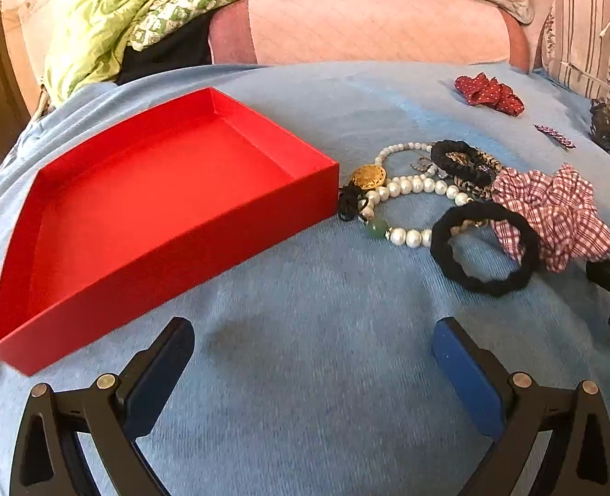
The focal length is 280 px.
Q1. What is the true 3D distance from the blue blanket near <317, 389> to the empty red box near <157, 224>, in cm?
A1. 14.8

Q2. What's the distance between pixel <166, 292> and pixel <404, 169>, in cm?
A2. 18.0

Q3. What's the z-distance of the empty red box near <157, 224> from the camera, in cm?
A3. 17.5

